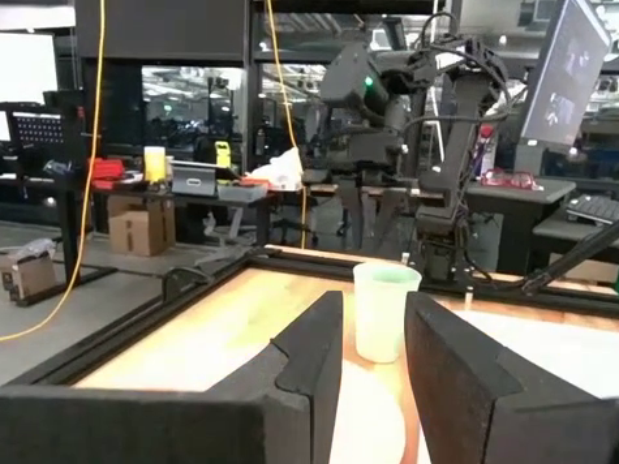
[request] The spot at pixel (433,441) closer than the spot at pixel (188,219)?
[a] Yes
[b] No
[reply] a
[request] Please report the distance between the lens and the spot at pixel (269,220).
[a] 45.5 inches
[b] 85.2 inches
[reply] b
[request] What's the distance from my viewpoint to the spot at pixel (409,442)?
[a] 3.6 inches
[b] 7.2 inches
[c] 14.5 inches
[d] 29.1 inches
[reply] c
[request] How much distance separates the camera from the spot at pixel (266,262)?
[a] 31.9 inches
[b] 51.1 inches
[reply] a
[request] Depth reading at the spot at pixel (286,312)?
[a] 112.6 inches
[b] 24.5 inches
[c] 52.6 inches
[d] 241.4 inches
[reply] b
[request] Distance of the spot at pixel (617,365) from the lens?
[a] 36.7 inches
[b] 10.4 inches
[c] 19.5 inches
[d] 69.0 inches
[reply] c
